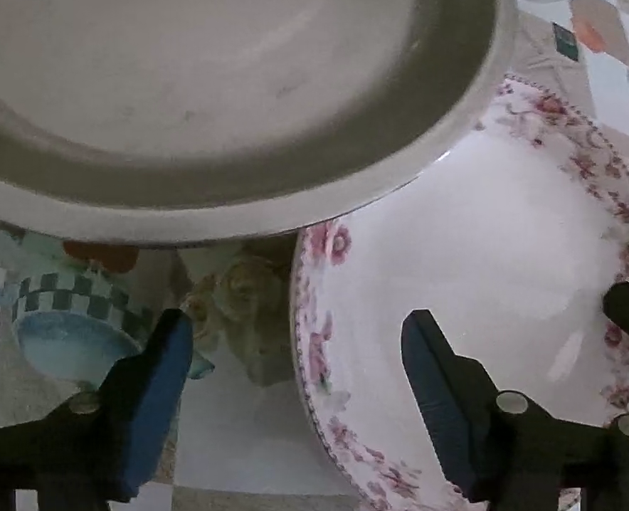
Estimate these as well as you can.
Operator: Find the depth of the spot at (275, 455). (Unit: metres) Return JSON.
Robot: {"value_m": 0.139}
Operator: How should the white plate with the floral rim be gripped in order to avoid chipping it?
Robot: Gently, by the rim
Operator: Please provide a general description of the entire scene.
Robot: A grey, metallic-looking round dish partly overlaps a white plate decorated with pink flowers around its rim. Both are above a surface with a printed pattern of checks and illustrated motifs. Dark gripper fingers extend into view from the lower part of the photo.
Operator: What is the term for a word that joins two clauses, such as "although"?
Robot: A conjunction
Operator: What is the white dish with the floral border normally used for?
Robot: It is normally used for serving or holding food.
